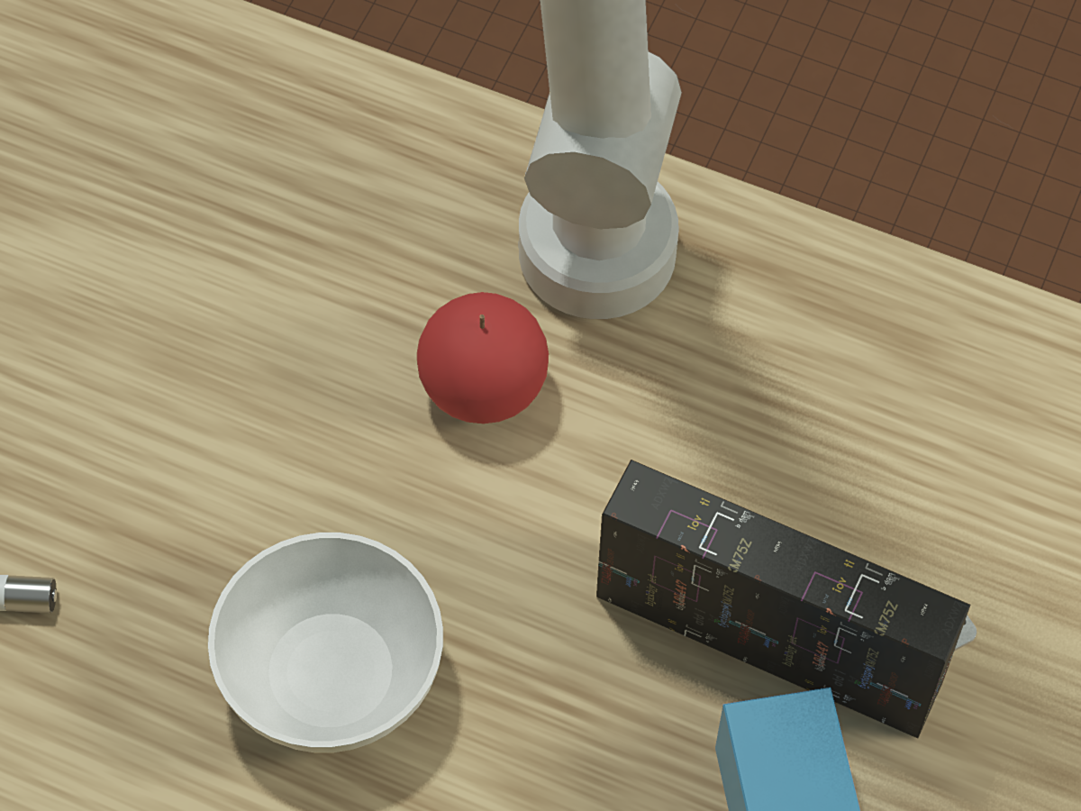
camera range to the bowl at (325, 642) ... 1.33 m
the spot at (508, 539) distance to camera ... 1.37 m
the battery at (27, 594) distance from viewpoint ... 1.33 m
